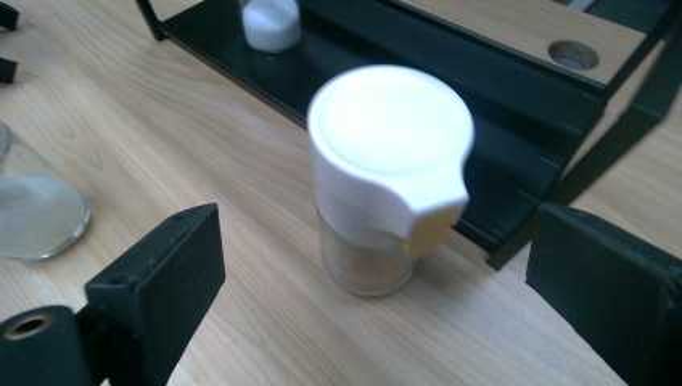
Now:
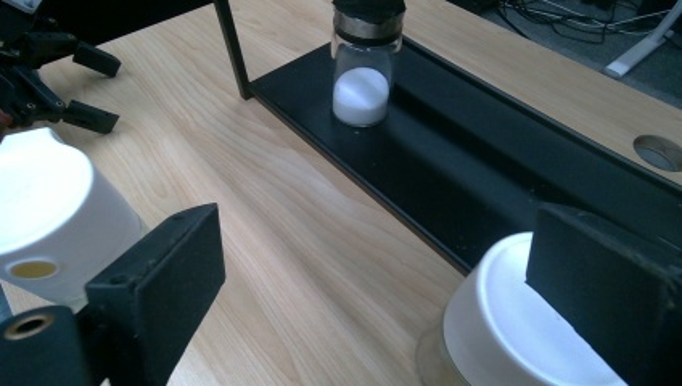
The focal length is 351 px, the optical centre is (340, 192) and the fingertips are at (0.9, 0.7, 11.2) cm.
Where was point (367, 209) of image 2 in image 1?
[282, 129]
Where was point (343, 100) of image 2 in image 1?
[253, 25]
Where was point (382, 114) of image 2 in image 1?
[294, 38]
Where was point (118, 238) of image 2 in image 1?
out of view
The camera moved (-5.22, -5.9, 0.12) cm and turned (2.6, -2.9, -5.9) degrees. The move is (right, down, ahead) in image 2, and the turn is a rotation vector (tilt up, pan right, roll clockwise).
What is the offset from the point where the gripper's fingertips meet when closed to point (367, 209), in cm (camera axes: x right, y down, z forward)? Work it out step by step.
In image 1: (282, 129)
Lens distortion: small
Corrected for the turn = (282, 129) rotated by (-2.6, 2.9, 5.9) degrees = (306, 141)
Shift in y = 141 - 209 = -68 px
Pixels from centre = 141 - 192 = -51 px
Depth = (focal length × move down - pixels from centre × move ahead) / shift = (351 × (-5.9) - (-51) × 0.12) / (-68) = (-2070.9 - (-6.12)) / (-68) = -2064.78 / (-68) = 30.4 cm
Right of the camera = (x - centre x) × depth / focal length = (367 - 340) × 30.4 / 351 = 2.3 cm
Down from the camera = (y - centre y) × depth / focal length = (209 - 192) × 30.4 / 351 = 1.5 cm
Offset = (right, down, depth) - fingertips = (2.3, 1.5, 30.4) - (0.9, 0.7, 11.2) = (1.4, 0.8, 19.2) cm
Would closing now pinch that exact spot? no
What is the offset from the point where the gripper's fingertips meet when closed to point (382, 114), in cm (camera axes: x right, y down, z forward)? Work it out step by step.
In image 1: (294, 38)
Lens distortion: small
Corrected for the turn = (294, 38) rotated by (-2.6, 2.9, 5.9) degrees = (327, 54)
Shift in y = 54 - 114 = -60 px
Pixels from centre = 54 - 192 = -138 px
Depth = (focal length × move down - pixels from centre × move ahead) / shift = (351 × (-5.9) - (-138) × 0.12) / (-60) = (-2070.9 - (-16.56)) / (-60) = -2054.34 / (-60) = 34.2 cm
Right of the camera = (x - centre x) × depth / focal length = (382 - 340) × 34.2 / 351 = 4.1 cm
Down from the camera = (y - centre y) × depth / focal length = (114 - 192) × 34.2 / 351 = -7.6 cm
Offset = (right, down, depth) - fingertips = (4.1, -7.6, 34.2) - (0.9, 0.7, 11.2) = (3.2, -8.3, 23.0) cm
Would closing now pinch that exact spot? no
